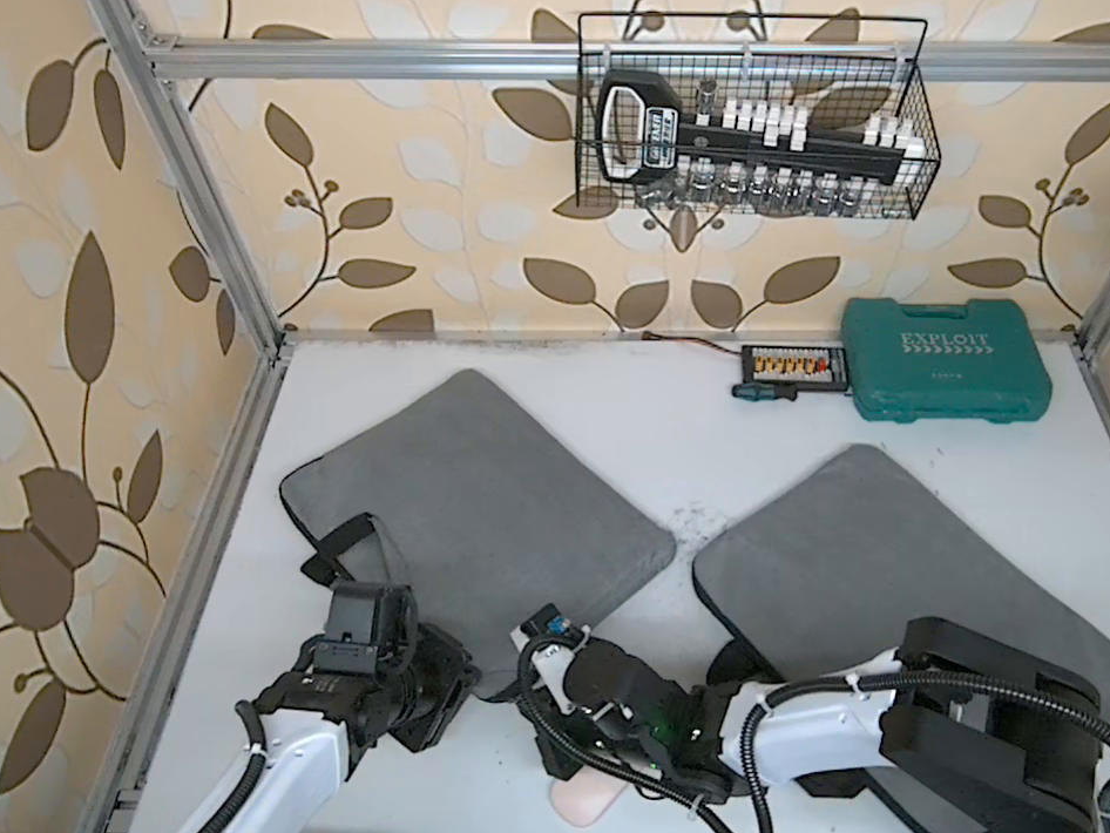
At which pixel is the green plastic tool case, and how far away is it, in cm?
(981, 361), 114.3 cm
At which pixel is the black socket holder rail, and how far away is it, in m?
(642, 136), 0.868 m
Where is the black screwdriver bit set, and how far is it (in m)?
(769, 372), 1.173 m
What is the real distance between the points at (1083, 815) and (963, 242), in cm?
82.3
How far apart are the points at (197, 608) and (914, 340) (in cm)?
95.0
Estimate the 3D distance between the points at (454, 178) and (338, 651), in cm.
62.0
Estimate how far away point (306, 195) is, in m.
1.095
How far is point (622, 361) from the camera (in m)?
1.220
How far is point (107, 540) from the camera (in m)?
0.912
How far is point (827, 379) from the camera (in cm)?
116.6
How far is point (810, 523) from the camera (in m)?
1.014
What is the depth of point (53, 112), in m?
0.829
